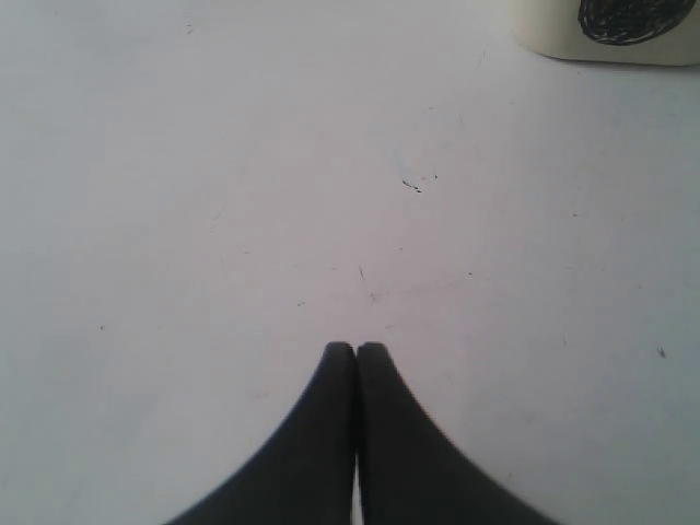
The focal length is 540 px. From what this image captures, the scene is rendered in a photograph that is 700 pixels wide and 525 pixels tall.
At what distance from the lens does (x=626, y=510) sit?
196 mm

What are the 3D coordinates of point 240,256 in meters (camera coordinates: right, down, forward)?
(-0.057, 0.010, 0.283)

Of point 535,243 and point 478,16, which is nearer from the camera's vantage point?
point 535,243

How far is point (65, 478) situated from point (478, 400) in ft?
0.547

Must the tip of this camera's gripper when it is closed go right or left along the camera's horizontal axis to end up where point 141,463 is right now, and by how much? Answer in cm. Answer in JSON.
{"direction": "left", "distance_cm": 8.3}

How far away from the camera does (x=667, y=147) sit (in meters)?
0.328

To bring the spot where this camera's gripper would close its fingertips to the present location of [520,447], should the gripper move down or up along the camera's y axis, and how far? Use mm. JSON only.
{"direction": "down", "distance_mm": 50}

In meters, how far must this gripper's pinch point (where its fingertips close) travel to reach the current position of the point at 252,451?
0.115

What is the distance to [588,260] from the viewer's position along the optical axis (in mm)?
272

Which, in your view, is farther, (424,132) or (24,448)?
(424,132)

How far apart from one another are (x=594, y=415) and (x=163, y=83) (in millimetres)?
349

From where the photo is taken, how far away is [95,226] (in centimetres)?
30.2

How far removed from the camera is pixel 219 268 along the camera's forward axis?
0.278 metres

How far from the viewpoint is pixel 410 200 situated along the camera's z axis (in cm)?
30.6

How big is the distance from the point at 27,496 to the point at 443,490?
20.8 centimetres

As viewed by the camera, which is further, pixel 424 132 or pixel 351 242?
pixel 424 132

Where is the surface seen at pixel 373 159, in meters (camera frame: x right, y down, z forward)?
(0.016, -0.049, 0.331)

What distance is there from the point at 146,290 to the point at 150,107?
6.45 inches

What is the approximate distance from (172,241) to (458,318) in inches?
6.16

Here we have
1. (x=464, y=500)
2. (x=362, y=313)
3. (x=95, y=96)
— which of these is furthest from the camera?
(x=95, y=96)

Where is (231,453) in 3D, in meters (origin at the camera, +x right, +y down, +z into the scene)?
(-0.046, 0.085, 0.214)

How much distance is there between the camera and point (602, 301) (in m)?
0.256

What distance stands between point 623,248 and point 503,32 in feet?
0.728

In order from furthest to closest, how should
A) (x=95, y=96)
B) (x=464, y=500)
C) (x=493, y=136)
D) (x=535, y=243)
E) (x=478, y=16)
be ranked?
(x=478, y=16) → (x=95, y=96) → (x=493, y=136) → (x=535, y=243) → (x=464, y=500)

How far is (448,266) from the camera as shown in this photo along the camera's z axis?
0.895 feet

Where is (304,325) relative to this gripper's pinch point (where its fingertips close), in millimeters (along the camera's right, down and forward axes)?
(-22, 9, 133)

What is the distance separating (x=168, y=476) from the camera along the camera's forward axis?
8.27 inches
